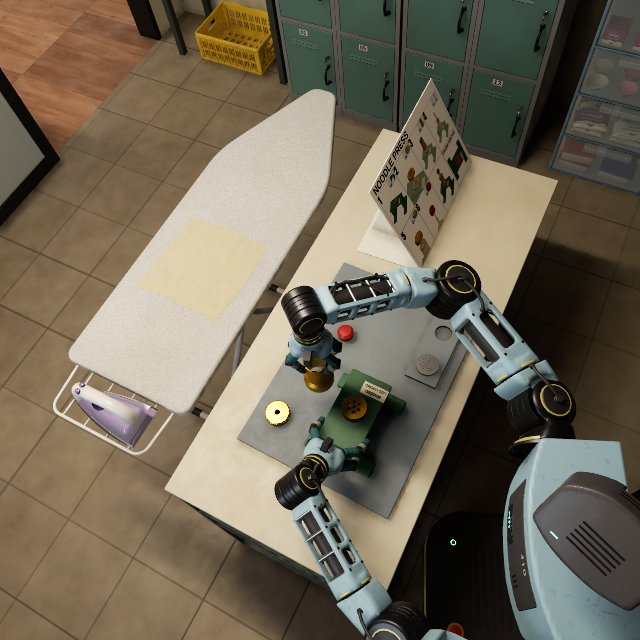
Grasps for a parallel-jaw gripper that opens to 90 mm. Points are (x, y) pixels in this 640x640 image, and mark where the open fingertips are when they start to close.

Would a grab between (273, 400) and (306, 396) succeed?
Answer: No

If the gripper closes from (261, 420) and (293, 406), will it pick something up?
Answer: Yes

